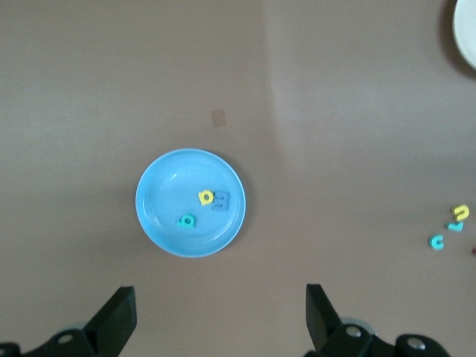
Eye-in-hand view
Q1. The teal letter located at (x=187, y=220), left or right of the fingertips, and how much in centimetres?
A1. Left: 9.0cm.

Q2. relative position of the yellow letter located at (x=206, y=196) wrt fingertips in gripper coords
Give it in centimetres.
A2. Left: 5.3cm, up: 0.3cm, forward: 36.8cm.

Q3. How far to go forward till I'm level with the blue plate located at (x=160, y=224) in centimetres?
A3. ~37.3cm.

Q4. How far apart are the jaw tips and the blue letter located at (x=221, y=199) in centimetres?
A4. ~36.8cm.

Q5. which way to nudge the arm for the blue plate located at (x=160, y=224), left or right
A5. Left.

Q6. Teleop check — nudging the hand 20cm forward, would it still be short of the teal letter located at (x=187, y=220)?
A6. Yes.

